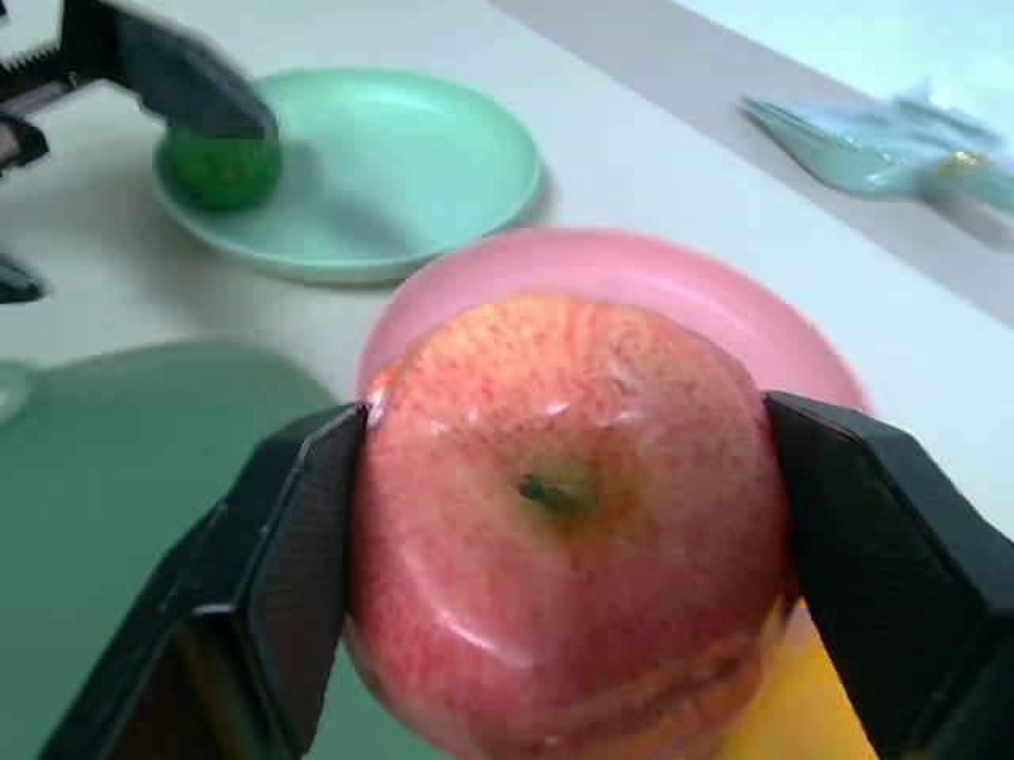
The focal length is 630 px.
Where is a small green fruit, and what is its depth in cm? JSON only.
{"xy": [221, 167], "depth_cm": 28.8}
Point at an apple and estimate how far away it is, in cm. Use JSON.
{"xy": [564, 516], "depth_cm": 8.2}
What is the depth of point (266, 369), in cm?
25.2
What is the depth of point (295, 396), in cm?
24.4
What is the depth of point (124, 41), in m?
0.188
